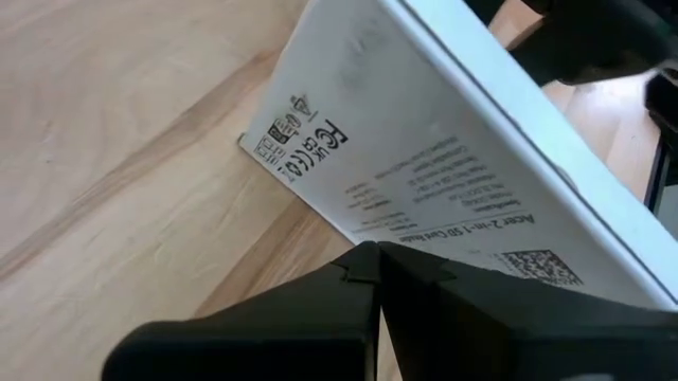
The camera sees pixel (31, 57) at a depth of 9.9 cm.
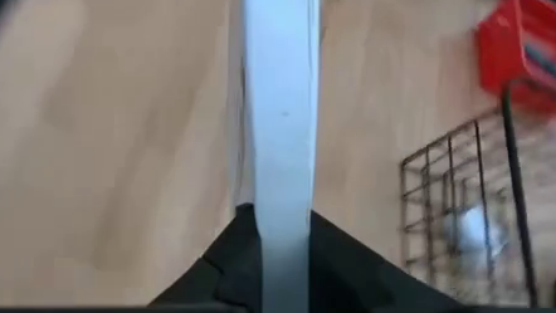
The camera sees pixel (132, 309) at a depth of 3.5 cm.
